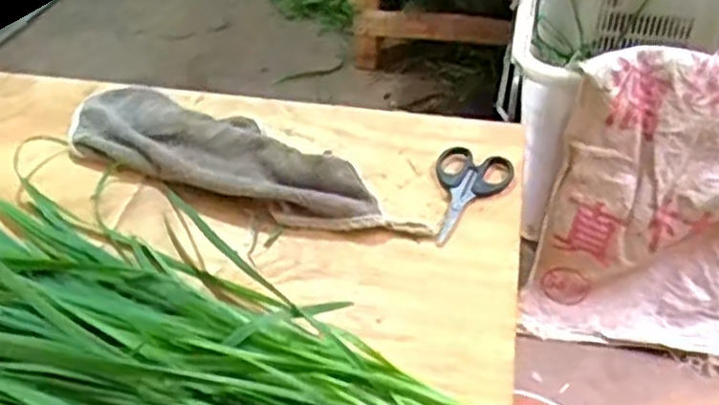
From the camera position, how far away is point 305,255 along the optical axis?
57.3cm

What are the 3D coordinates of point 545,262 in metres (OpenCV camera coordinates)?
(0.293, 0.094, 1.200)

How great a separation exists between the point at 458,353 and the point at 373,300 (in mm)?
73

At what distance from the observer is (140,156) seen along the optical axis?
639mm

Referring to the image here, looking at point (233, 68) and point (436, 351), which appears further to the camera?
point (233, 68)

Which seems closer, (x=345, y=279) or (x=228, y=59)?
(x=345, y=279)

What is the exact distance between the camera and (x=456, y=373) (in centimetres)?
48.7

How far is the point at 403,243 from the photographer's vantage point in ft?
1.892

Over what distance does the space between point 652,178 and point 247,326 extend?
799 mm

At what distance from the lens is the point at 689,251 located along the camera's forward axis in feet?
3.770

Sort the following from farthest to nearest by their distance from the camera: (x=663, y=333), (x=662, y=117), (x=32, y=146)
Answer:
(x=663, y=333)
(x=662, y=117)
(x=32, y=146)

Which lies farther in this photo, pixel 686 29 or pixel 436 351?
pixel 686 29

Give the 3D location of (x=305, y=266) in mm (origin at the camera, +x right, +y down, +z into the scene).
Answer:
(-40, 48, 565)

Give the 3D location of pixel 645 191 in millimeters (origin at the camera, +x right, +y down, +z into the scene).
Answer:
(408, -16, 1085)

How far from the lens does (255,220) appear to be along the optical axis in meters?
0.597

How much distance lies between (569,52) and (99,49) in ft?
4.362

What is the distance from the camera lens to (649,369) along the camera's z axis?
116.7 cm

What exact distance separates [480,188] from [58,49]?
74.99 inches

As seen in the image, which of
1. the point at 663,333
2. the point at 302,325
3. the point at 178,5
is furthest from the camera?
the point at 178,5

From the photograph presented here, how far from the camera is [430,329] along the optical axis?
0.516 m

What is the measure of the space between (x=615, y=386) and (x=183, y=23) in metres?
1.626

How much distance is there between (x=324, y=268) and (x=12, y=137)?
1.101 feet

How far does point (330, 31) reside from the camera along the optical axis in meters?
2.003
